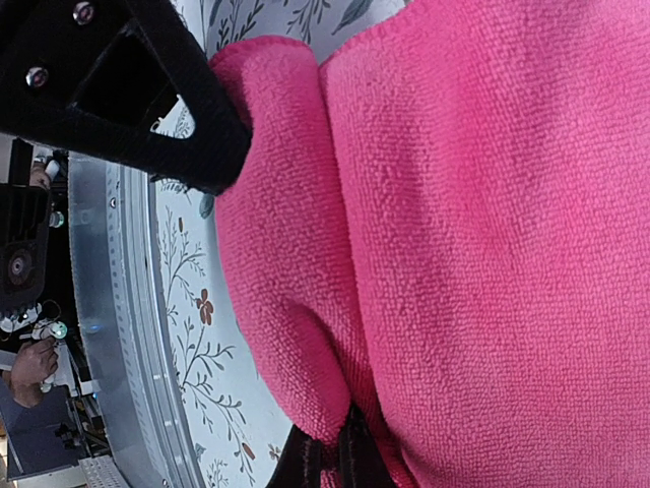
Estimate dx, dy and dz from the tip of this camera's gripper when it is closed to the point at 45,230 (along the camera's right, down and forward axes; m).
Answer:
(-0.128, -0.057, 0.027)

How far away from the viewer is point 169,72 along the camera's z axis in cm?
7.4

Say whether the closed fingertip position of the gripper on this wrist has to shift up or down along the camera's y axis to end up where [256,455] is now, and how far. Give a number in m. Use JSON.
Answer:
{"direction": "down", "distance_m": 0.057}

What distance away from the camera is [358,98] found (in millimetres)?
76

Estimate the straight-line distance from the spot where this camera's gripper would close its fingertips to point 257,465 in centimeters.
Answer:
9.4

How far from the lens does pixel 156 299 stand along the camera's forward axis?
217 millimetres

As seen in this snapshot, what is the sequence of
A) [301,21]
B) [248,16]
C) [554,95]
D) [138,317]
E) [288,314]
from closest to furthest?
[554,95], [288,314], [301,21], [248,16], [138,317]

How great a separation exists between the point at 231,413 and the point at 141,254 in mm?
137

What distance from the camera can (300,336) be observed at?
77mm

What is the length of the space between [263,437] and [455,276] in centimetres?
12.8

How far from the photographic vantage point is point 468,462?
66mm

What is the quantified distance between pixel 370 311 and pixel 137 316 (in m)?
0.247

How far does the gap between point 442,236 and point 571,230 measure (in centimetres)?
2.7

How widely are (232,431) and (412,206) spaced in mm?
160

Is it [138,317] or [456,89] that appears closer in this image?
[456,89]

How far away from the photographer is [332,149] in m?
0.080

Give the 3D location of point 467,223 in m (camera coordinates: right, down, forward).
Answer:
(0.029, -0.004, 0.068)

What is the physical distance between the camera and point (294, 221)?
0.078 meters

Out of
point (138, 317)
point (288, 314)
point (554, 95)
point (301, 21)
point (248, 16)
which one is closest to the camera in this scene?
point (554, 95)

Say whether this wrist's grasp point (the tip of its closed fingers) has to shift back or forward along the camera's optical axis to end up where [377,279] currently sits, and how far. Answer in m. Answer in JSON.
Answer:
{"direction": "back", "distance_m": 0.018}

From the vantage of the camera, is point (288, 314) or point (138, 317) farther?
point (138, 317)

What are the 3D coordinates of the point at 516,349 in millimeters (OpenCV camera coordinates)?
(40, 22, 62)

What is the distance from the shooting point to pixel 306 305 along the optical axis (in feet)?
0.256

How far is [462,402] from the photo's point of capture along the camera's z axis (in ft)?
0.221

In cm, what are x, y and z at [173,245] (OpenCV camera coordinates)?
(-9.1, 0.2, 19.1)

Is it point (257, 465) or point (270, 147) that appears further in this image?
point (257, 465)

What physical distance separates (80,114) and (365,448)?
10.5 cm
